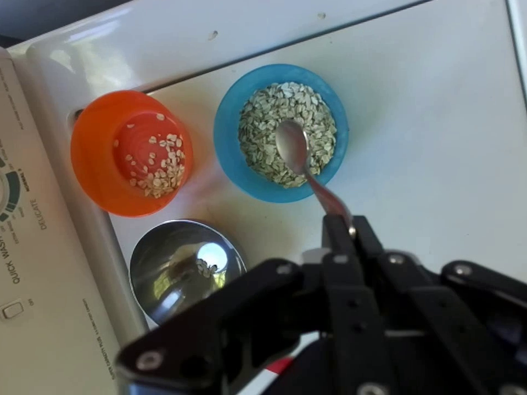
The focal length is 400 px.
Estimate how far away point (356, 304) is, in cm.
9.7
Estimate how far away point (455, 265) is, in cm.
12.4
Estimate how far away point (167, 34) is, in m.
0.398
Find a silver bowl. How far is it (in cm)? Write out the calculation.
Location: (152, 264)
Edges: (132, 291), (223, 236)
Size in pixels = sqrt((223 - 132)**2 + (291 - 236)**2) = 106 px
Actual size ~ 10.0 cm
Distance from the camera = focal length * actual size / size in pixels = 400 * 10.0 / 106 = 37.7 cm
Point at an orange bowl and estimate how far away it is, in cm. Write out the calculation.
Location: (97, 142)
Edges: (88, 195), (169, 111)
Size in pixels = sqrt((169 - 88)**2 + (195 - 111)**2) = 117 px
Actual size ~ 11.5 cm
Distance from the camera = focal length * actual size / size in pixels = 400 * 11.5 / 117 = 39.3 cm
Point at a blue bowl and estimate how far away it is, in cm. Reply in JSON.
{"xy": [226, 134], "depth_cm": 36.9}
